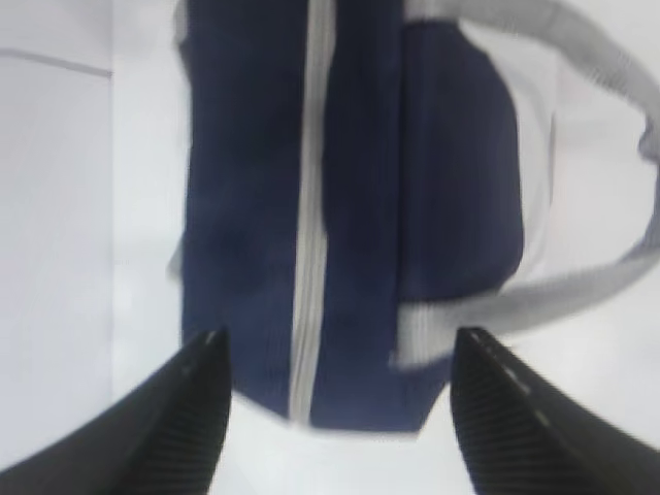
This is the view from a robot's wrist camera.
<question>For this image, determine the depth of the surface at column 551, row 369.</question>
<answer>Approximately 34.6cm</answer>
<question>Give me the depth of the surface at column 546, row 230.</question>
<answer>Approximately 34.2cm</answer>
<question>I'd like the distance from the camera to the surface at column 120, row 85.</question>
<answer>Approximately 52.3cm</answer>
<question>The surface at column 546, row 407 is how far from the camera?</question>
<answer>Approximately 8.9cm</answer>
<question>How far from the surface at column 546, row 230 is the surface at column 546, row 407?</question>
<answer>Approximately 27.6cm</answer>
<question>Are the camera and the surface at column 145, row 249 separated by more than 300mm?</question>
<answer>Yes</answer>
